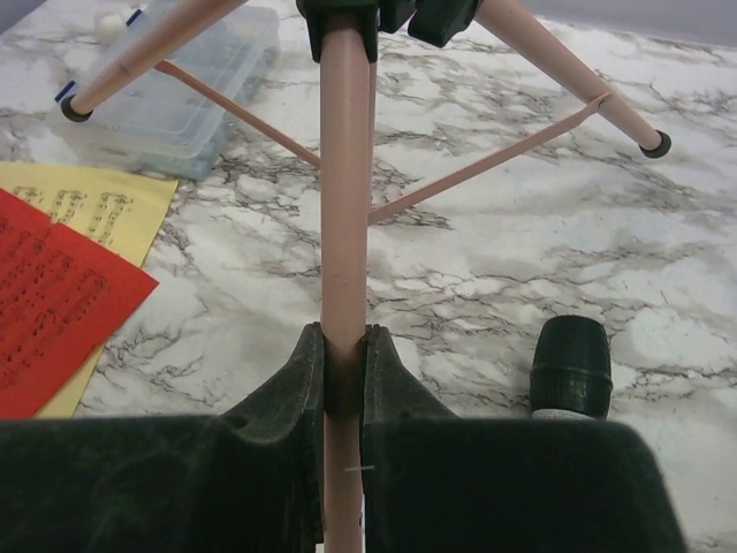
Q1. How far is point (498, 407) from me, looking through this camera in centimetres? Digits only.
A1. 28.3

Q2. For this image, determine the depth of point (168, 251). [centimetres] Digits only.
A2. 34.7

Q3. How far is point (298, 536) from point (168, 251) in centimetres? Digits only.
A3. 31.9

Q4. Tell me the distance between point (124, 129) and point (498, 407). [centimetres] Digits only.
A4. 35.2

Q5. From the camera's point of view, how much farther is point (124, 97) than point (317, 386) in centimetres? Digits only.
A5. 29.0

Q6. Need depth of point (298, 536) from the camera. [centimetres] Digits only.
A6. 7.0

